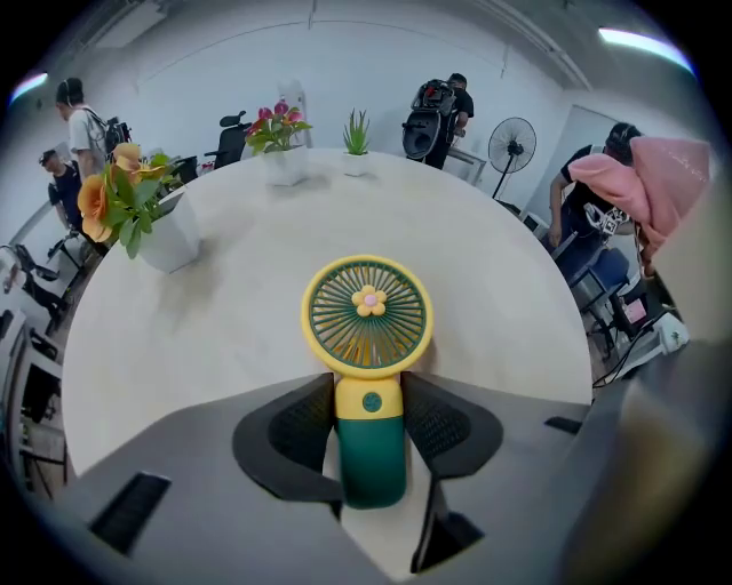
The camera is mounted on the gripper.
- pixel [512, 347] depth estimate: 13.7 centimetres
- distance from camera to pixel [398, 271]: 10.8 centimetres
- larger camera distance pixel [439, 264] or pixel [379, 135]: pixel [379, 135]
- pixel [435, 273] distance to camera: 18.5 centimetres
- farther of pixel [268, 234] and pixel [501, 155]: pixel [501, 155]
